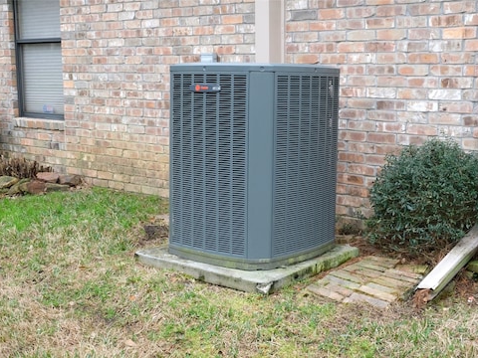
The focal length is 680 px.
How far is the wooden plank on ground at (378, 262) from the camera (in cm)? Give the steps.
Edges: (362, 258), (397, 264)
Physical span ≈ 25.1 cm
Span in pixels = √((397 − 362)² + (264 − 258)²) = 36 px
Distance = focal length × physical span ÷ span in pixels = 680 × 25.1 ÷ 36 = 474.1 cm
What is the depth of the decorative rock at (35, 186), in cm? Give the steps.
Edges: (23, 186), (46, 186)
Physical span ≈ 25.3 cm
Span in pixels = 46 − 23 = 23 px
Distance = focal length × physical span ÷ span in pixels = 680 × 25.3 ÷ 23 = 748.0 cm
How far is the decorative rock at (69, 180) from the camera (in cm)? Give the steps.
Edges: (58, 178), (81, 181)
Physical span ≈ 27.4 cm
Span in pixels = √((81 − 58)² + (181 − 178)²) = 23 px
Distance = focal length × physical span ÷ span in pixels = 680 × 27.4 ÷ 23 = 810.1 cm
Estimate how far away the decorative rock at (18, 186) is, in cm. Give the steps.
Edges: (9, 195), (29, 179)
Physical span ≈ 29.7 cm
Span in pixels = √((29 − 9)² + (195 − 179)²) = 26 px
Distance = focal length × physical span ÷ span in pixels = 680 × 29.7 ÷ 26 = 776.8 cm
